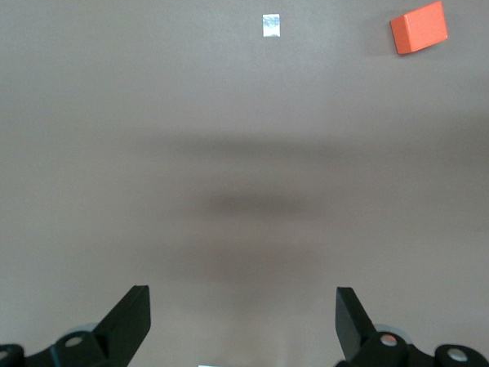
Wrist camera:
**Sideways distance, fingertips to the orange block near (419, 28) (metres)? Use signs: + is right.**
0.213

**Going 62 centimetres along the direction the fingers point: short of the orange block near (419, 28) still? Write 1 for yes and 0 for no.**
0

